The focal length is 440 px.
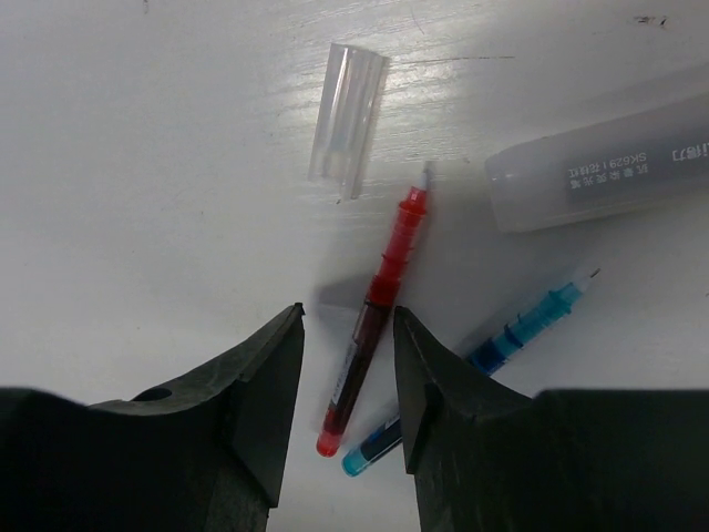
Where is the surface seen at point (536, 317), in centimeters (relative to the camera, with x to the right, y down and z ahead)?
(5.3, 1.7, 13.3)

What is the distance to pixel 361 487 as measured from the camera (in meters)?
0.185

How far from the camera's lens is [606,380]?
0.138m

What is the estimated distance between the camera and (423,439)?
0.074 metres

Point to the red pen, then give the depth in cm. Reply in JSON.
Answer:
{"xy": [382, 283], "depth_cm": 14.4}

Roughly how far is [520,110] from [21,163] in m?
0.188

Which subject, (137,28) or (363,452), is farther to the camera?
(363,452)

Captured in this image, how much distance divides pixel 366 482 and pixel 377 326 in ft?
0.258

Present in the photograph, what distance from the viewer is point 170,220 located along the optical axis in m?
0.162

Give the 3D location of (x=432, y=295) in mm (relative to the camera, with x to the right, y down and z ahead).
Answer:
(23, 11, 144)

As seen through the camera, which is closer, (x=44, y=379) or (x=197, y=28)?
(x=197, y=28)

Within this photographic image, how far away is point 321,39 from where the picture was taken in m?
0.125

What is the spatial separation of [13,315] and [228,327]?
12.0cm

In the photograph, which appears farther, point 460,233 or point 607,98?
point 460,233

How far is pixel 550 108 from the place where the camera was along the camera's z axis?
11.5 cm

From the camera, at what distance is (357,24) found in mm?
121

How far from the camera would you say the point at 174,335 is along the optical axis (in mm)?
183

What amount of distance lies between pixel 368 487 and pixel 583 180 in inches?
5.82
